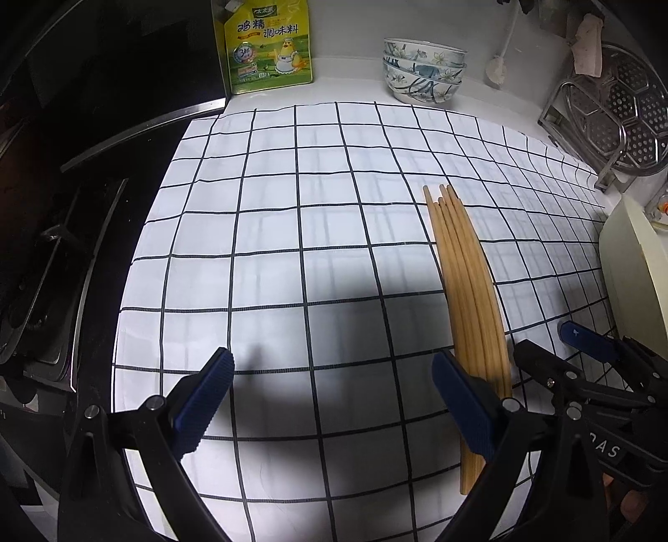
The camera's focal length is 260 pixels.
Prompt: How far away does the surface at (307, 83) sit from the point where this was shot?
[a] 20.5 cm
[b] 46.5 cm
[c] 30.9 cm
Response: [c] 30.9 cm

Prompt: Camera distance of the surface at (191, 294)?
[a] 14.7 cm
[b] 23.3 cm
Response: [a] 14.7 cm

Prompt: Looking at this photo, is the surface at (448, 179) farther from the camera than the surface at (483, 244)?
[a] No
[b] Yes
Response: [b] Yes

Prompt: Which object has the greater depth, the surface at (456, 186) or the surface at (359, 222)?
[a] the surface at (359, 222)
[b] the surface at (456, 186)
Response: [b] the surface at (456, 186)

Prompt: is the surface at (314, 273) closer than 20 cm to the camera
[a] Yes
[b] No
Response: [a] Yes

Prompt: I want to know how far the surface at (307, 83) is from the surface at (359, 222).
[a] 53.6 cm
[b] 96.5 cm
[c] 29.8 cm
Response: [c] 29.8 cm

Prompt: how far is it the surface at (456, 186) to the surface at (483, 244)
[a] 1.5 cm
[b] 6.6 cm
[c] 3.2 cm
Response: [b] 6.6 cm

